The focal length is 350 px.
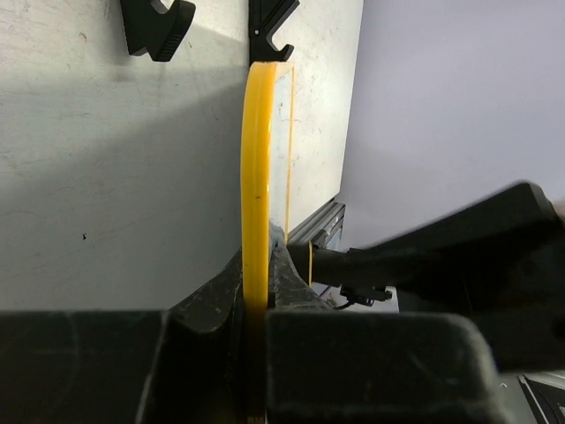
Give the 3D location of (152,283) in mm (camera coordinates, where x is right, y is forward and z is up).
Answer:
(-83, 233, -46)

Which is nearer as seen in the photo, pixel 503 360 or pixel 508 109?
pixel 503 360

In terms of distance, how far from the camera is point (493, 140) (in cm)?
71.6

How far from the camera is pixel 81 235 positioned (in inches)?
6.86

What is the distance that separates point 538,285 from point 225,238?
0.769 ft

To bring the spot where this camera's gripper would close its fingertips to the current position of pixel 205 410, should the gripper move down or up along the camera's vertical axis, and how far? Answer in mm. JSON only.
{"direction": "down", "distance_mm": 18}

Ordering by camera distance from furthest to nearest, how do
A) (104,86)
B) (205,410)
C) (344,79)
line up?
(344,79), (104,86), (205,410)

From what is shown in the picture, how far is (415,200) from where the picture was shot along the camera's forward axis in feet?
2.631

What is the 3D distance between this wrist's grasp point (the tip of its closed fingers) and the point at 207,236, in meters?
0.149

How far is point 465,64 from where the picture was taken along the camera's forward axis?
2.294 ft

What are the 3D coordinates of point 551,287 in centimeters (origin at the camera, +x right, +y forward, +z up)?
(11.4, 14.2, -3.0)

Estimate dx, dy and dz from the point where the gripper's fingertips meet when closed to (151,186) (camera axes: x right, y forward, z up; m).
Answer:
(-0.072, 0.066, 0.034)

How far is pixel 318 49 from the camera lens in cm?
47.4

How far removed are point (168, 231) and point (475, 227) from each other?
185 mm

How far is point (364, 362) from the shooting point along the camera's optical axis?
0.031m

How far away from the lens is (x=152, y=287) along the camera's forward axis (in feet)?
0.768

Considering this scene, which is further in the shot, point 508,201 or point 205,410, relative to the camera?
point 508,201

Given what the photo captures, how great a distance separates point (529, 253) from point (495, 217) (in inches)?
0.81

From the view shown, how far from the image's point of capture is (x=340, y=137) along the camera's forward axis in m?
0.712

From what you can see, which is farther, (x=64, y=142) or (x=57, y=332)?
(x=64, y=142)

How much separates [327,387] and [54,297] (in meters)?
0.178

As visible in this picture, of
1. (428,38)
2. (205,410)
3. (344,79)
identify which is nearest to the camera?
(205,410)

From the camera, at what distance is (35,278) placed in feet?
0.510

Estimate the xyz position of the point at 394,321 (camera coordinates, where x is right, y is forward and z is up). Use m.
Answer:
(0.012, 0.034, -0.010)

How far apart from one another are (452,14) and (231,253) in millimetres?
687

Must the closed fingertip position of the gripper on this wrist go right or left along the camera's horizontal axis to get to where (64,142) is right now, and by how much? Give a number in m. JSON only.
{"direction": "left", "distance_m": 0.091}

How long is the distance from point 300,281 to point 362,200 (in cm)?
77.4
